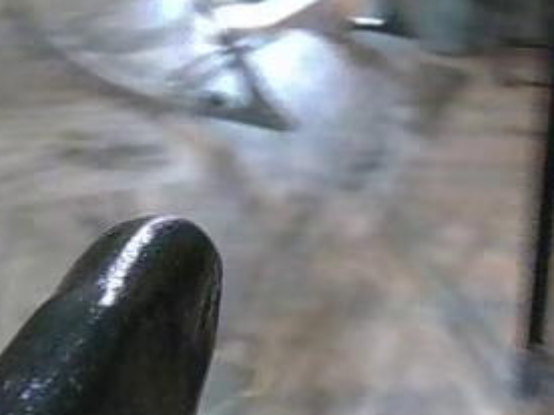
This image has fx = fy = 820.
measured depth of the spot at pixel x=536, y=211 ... 833 millimetres.
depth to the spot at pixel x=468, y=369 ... 973 millimetres.
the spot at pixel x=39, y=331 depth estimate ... 75 millimetres.
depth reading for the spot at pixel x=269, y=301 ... 1078 millimetres.
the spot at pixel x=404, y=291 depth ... 1076 millimetres.
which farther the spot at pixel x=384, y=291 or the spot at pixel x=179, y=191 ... The spot at pixel x=179, y=191.
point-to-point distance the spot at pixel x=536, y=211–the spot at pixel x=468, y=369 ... 243 millimetres.
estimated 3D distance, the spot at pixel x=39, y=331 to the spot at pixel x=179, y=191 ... 1179 millimetres.
